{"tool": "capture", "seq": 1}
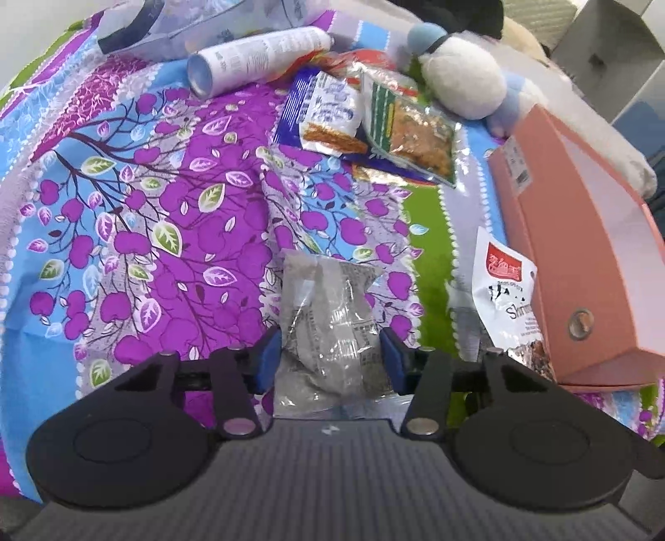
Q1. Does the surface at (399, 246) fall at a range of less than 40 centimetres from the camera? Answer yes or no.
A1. Yes

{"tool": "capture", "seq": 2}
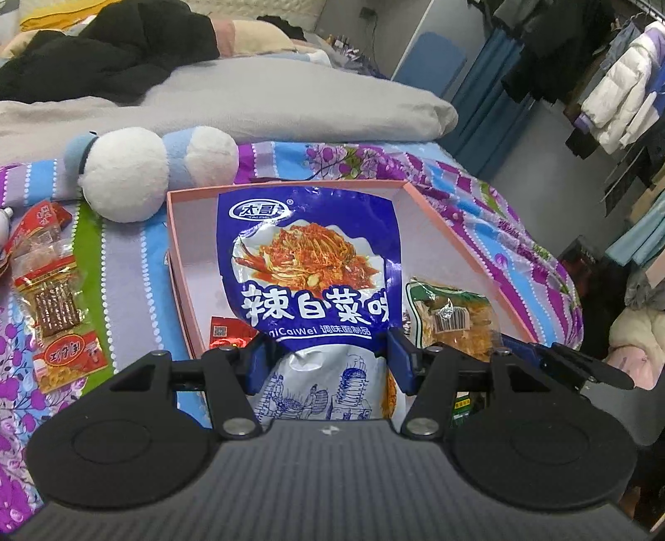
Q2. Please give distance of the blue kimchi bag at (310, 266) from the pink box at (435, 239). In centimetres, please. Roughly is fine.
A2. I'd say 32 centimetres.

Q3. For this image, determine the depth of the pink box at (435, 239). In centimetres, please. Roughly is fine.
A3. I'd estimate 43 centimetres.

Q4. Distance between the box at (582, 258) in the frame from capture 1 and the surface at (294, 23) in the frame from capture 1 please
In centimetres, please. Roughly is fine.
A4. About 44 centimetres apart.

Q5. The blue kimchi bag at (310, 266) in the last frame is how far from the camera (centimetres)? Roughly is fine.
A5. It's 16 centimetres away.

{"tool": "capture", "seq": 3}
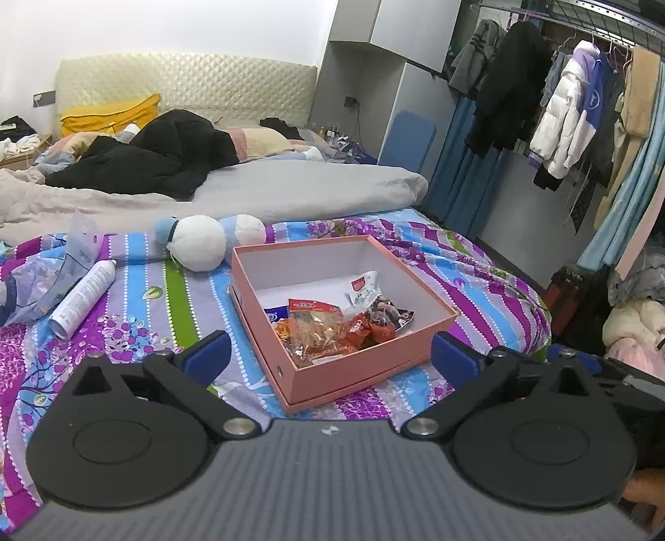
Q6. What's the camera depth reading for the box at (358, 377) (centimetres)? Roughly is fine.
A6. I'd estimate 48 centimetres.

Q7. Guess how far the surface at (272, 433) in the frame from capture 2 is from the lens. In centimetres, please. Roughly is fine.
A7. Maybe 6 centimetres.

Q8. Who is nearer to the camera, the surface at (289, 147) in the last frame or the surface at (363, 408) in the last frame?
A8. The nearer one is the surface at (363, 408) in the last frame.

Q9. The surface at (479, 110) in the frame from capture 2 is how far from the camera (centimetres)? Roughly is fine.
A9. The camera is 203 centimetres from the surface at (479, 110) in the frame from capture 2.

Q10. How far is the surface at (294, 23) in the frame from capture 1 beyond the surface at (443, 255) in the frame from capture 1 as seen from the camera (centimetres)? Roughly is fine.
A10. Just about 6 centimetres.

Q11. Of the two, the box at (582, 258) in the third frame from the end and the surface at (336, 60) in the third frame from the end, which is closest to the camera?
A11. The box at (582, 258) in the third frame from the end, I think.

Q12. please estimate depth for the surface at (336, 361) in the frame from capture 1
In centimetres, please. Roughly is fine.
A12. I'd say 14 centimetres.

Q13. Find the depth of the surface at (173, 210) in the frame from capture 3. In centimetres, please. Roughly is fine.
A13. Its depth is about 78 centimetres.

